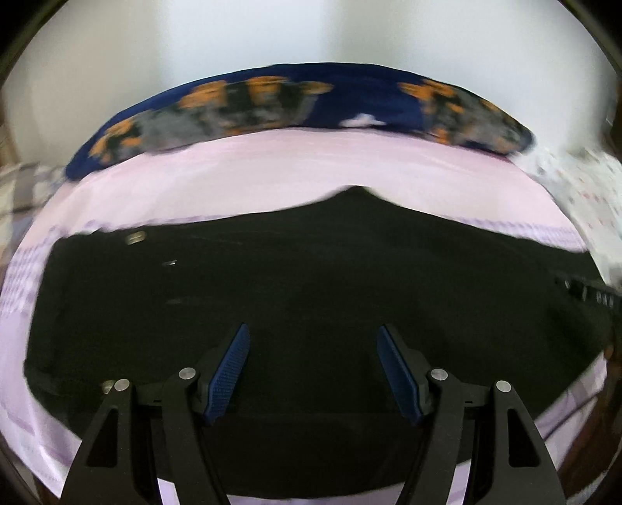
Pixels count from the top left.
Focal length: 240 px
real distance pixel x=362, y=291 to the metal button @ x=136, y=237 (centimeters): 17
